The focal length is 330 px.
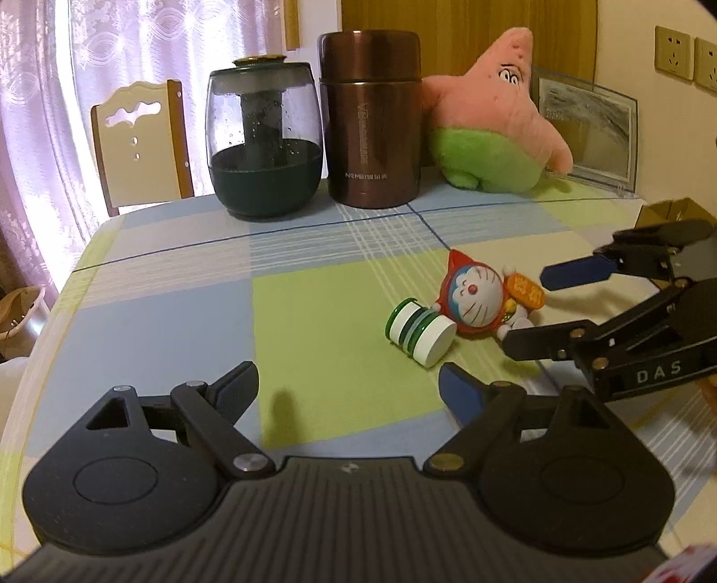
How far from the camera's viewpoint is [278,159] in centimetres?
31.1

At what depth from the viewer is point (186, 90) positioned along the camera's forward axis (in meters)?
0.946

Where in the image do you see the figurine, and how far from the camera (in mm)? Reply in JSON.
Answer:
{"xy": [484, 300], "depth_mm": 188}

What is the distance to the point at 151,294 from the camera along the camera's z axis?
0.247m

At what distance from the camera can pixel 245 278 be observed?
26.2 cm

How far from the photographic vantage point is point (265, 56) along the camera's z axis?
265mm

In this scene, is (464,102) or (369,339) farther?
(464,102)

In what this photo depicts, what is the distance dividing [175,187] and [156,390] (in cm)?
86.1

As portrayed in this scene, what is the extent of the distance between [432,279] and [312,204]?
0.175 metres

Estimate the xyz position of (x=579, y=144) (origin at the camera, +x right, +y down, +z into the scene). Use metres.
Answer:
(0.371, -0.227, 0.413)

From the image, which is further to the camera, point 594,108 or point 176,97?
point 176,97

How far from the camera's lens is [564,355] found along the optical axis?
137mm

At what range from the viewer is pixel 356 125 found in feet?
1.012

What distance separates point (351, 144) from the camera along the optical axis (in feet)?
1.056

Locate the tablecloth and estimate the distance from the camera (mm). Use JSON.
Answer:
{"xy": [179, 314], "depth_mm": 229}

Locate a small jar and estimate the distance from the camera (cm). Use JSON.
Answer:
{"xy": [421, 332], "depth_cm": 17.9}

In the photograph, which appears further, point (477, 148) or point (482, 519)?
point (477, 148)

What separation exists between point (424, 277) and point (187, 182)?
86.4cm

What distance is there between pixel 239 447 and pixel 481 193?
402 millimetres

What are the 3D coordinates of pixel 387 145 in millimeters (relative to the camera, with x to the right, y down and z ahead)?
(39, -143, 322)
